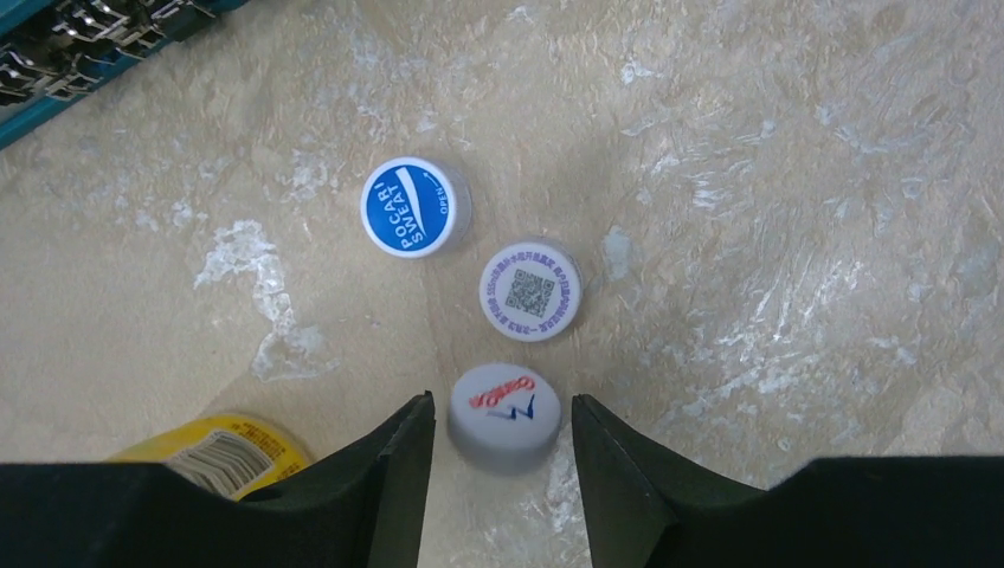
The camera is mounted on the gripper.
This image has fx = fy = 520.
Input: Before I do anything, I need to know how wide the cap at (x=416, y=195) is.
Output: About 3.2 centimeters.
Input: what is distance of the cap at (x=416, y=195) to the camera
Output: About 14.4 centimeters.
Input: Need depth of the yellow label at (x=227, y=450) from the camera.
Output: About 15.5 centimeters.
